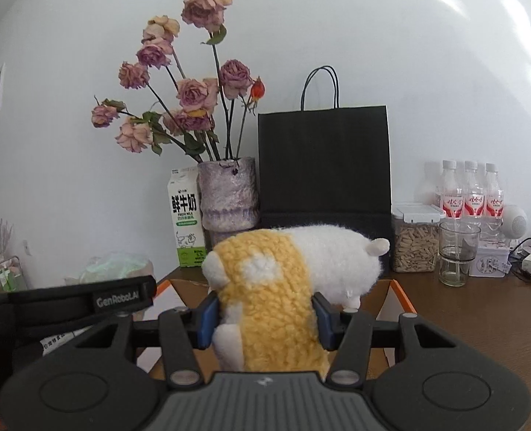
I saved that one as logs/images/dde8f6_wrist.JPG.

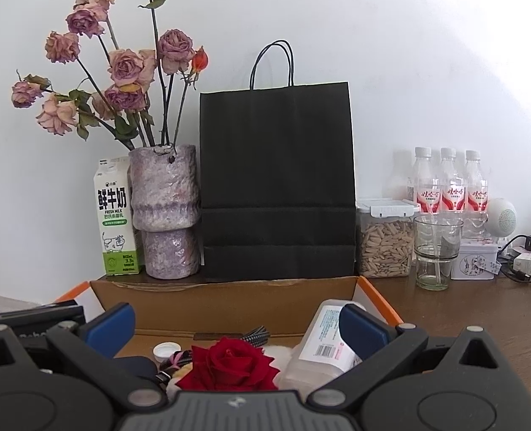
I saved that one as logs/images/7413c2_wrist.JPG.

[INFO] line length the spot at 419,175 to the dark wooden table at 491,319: 0.30 m
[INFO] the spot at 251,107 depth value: 0.50 m
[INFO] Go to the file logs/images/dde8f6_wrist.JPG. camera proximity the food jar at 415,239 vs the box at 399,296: The box
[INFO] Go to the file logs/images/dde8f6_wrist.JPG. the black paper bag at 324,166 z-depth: 0.50 m
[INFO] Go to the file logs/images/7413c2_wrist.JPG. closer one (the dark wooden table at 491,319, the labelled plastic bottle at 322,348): The labelled plastic bottle
